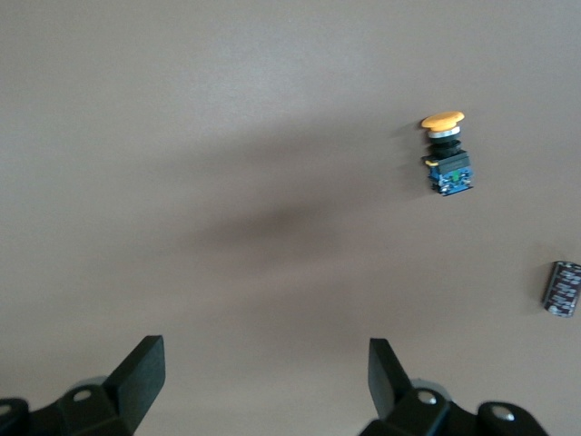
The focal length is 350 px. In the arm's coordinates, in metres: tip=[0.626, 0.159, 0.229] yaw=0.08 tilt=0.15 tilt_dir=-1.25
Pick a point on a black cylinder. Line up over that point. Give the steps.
Black cylinder: at (563, 287)
Going straight down, the gripper lands at: (273, 218)
Error right in the picture ≈ 0.342 m
Error up in the picture ≈ -0.088 m
Picture right, in the arm's axes = (cos(yaw), sin(yaw)) = (cos(0.08), sin(0.08)) = (0.997, 0.080)
Picture up, in the arm's axes = (-sin(yaw), cos(yaw)) = (-0.080, 0.997)
Move = error right × picture right + error up × picture up = 0.342 × (0.997, 0.080) + (-0.088) × (-0.080, 0.997) = (0.348, -0.060) m
New position = tip + move = (0.626, 0.159) + (0.348, -0.060) = (0.974, 0.099) m
Distance to move = √(0.348² + (-0.060)²) = 0.353 m
Already lined up (within 0.02 m)? 0.353 ≥ 0.02, so no
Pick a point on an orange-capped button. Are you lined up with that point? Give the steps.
Orange-capped button: at (447, 154)
Going straight down, the gripper lands at: (273, 218)
Error right in the picture ≈ 0.178 m
Error up in the picture ≈ 0.070 m
Picture right, in the arm's axes = (cos(yaw), sin(yaw)) = (cos(0.08), sin(0.08)) = (0.997, 0.080)
Picture up, in the arm's axes = (-sin(yaw), cos(yaw)) = (-0.080, 0.997)
Move = error right × picture right + error up × picture up = 0.178 × (0.997, 0.080) + 0.070 × (-0.080, 0.997) = (0.172, 0.084) m
New position = tip + move = (0.626, 0.159) + (0.172, 0.084) = (0.798, 0.243) m
Distance to move = √(0.172² + 0.084²) = 0.191 m
Lined up (within 0.02 m)? 0.191 ≥ 0.02, so no
